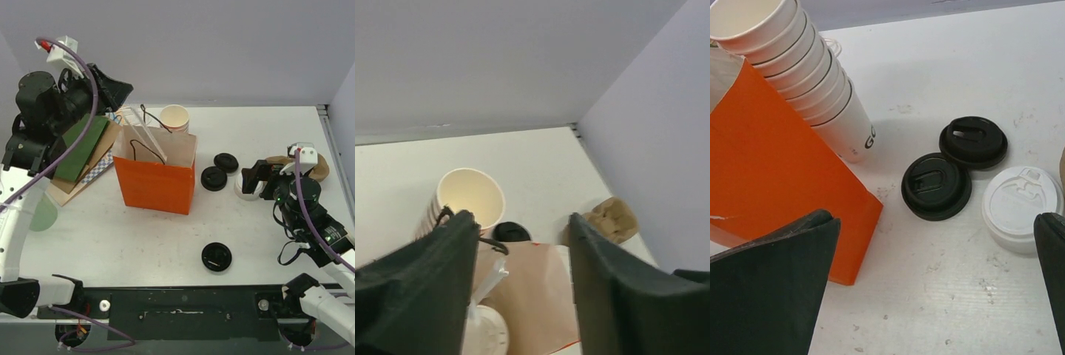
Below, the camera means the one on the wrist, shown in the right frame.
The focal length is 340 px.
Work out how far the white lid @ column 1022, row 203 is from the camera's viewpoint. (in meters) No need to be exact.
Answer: 0.34 m
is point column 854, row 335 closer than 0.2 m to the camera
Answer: No
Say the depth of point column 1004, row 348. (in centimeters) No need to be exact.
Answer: 34 cm
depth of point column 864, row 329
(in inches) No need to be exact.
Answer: 16 in
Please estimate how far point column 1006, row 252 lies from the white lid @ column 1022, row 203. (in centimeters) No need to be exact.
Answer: 7 cm
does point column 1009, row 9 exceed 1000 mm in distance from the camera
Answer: No
